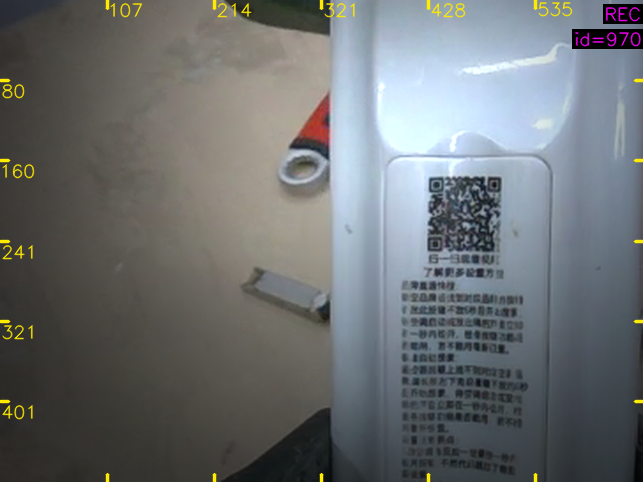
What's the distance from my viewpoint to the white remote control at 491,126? ~4.2in.
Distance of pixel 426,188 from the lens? ~4.3in.
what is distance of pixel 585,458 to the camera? ~4.0in.
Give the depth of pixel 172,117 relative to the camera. ~22.1in.
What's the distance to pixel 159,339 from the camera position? ~17.5in.
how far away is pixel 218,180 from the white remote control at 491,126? ~16.5in.
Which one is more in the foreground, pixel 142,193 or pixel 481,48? Pixel 481,48.
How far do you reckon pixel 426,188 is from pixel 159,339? ~14.0in.
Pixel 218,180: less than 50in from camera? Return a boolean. True
